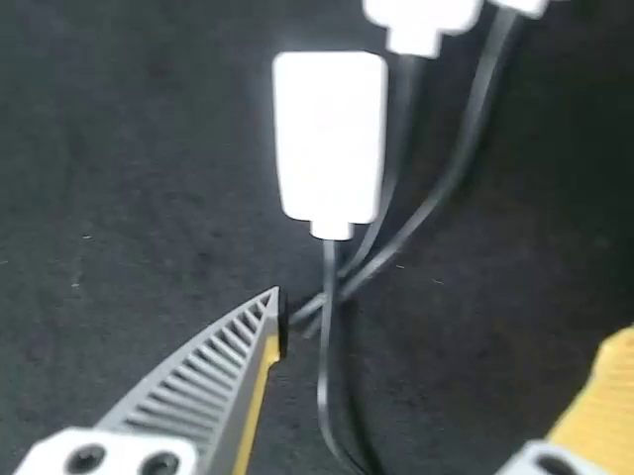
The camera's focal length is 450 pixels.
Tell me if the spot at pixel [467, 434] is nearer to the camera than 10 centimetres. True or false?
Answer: False.
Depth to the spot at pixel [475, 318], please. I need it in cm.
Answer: Its depth is about 18 centimetres.
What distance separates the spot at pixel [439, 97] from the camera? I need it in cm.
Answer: Around 16 centimetres.
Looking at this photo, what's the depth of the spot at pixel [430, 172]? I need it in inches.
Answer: 7 inches, roughly.
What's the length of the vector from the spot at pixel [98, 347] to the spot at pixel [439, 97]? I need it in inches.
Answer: Close to 8 inches.
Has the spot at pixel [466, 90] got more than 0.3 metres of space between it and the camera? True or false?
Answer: False.
